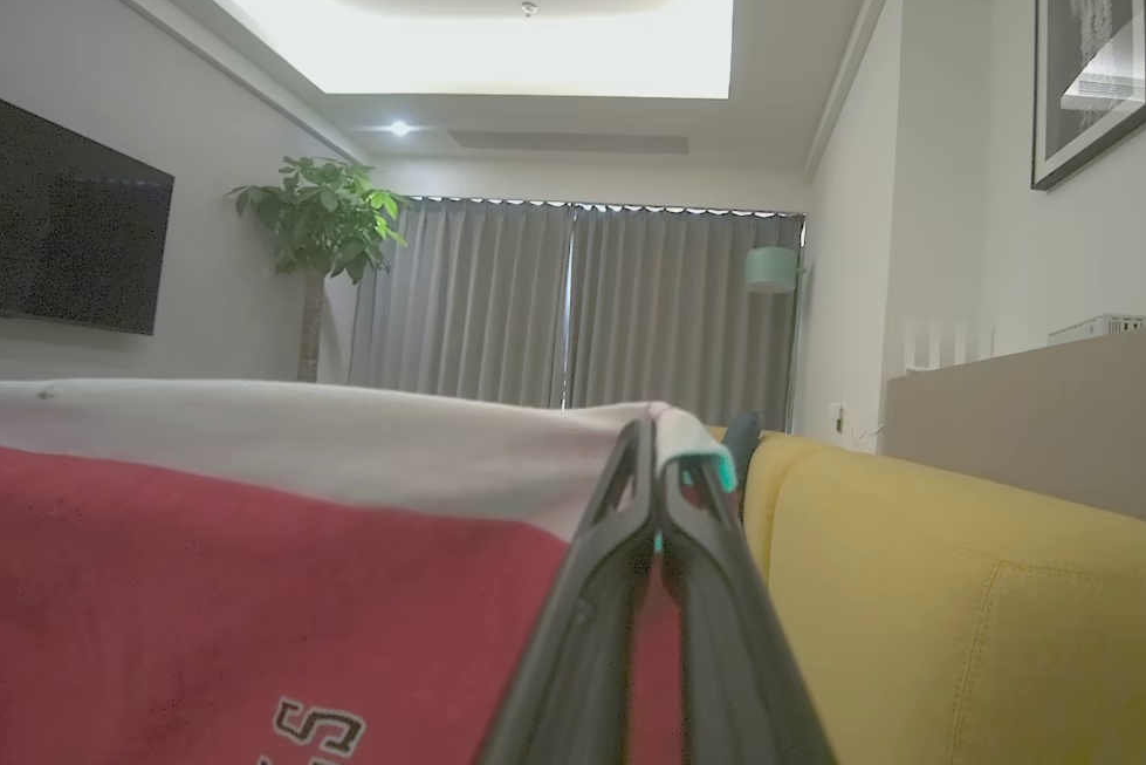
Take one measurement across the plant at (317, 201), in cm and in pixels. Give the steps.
True size ≈ 62.1 cm
Edges: (308, 270), (324, 159)
Size in pixels = √((324 - 308)² + (270 - 159)²) = 112 px
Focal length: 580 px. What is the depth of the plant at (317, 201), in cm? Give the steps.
Depth = focal length · true size / size in pixels = 580 · 62.1 / 112 = 321.6 cm
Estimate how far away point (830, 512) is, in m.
0.910
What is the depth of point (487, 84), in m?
3.088
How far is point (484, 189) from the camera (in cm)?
399.4
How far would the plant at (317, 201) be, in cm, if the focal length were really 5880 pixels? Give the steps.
Depth = focal length · true size / size in pixels = 5880 · 62.1 / 112 = 3260.2 cm
